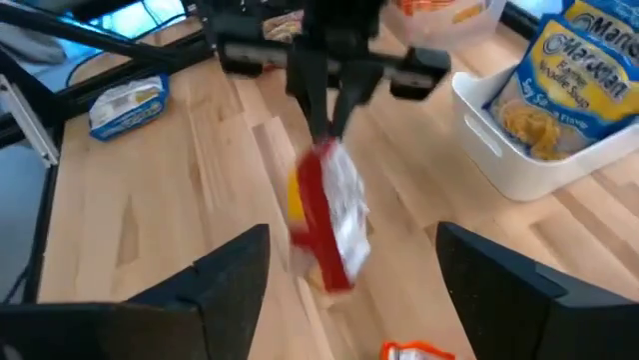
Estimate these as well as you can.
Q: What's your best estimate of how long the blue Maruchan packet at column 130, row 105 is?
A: 13.2 centimeters
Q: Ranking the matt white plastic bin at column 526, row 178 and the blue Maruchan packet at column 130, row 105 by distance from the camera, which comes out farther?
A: the blue Maruchan packet
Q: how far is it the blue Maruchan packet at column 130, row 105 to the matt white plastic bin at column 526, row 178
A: 55.4 centimeters
